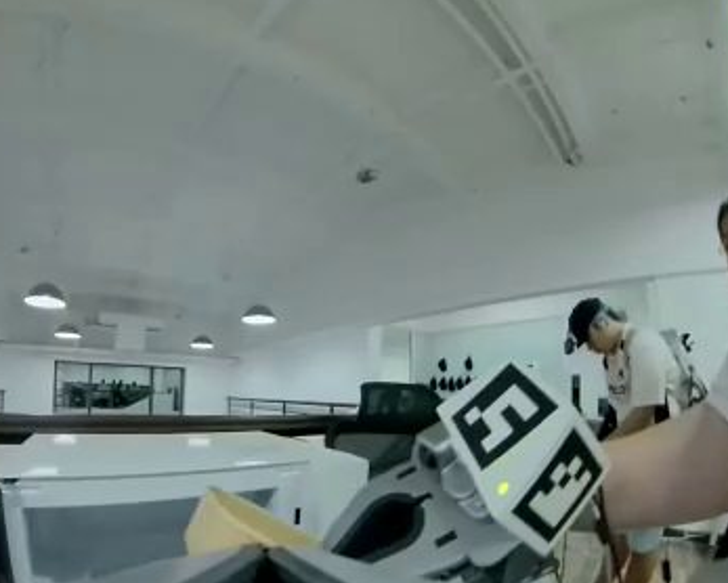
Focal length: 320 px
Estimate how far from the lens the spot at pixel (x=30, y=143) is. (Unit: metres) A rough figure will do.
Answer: 1.9 m.
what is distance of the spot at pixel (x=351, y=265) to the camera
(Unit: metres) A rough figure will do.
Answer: 4.8 m.
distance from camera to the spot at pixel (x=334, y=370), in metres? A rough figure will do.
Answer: 5.2 m.
